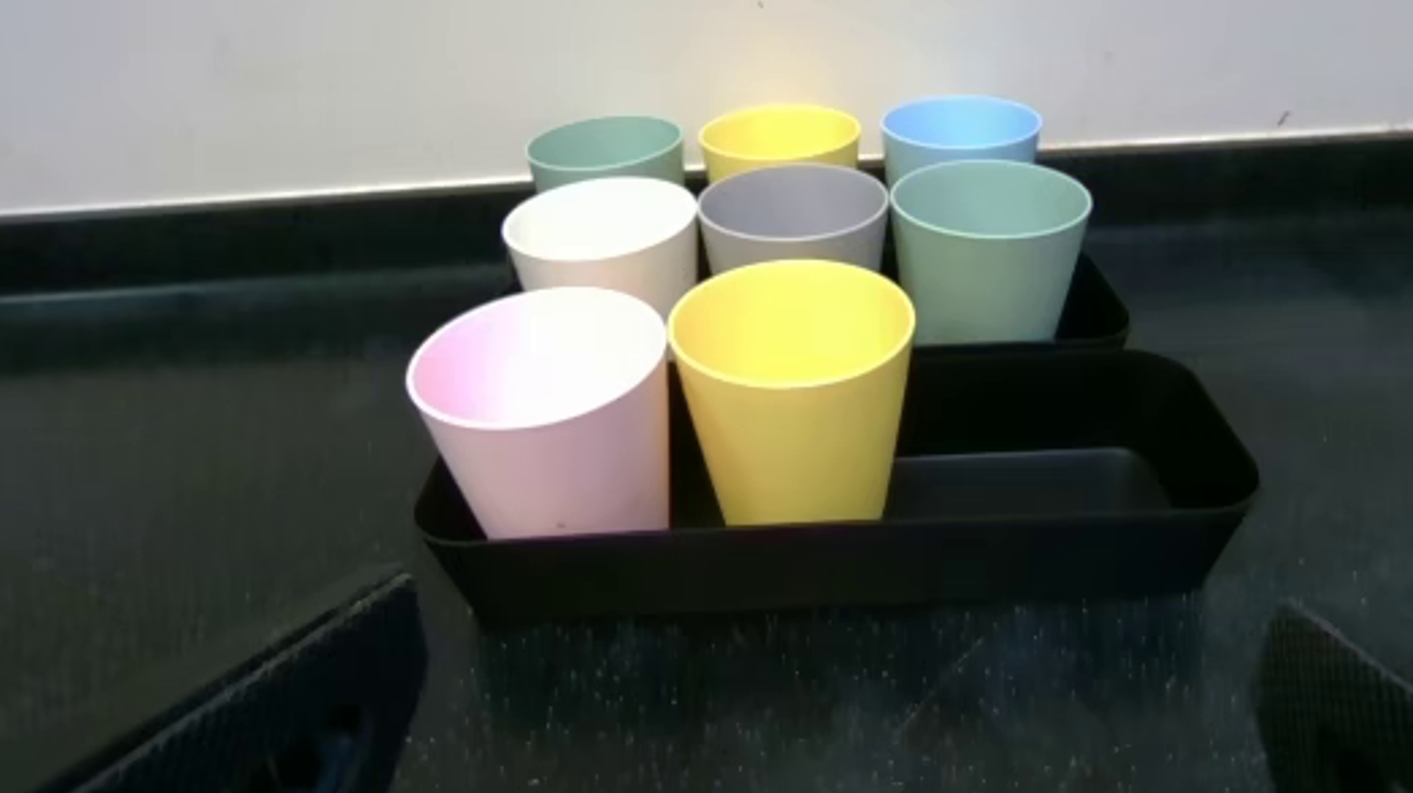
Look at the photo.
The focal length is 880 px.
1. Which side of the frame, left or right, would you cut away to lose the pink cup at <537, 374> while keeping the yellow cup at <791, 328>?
left
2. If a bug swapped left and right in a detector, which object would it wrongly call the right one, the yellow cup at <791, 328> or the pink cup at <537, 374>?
the pink cup
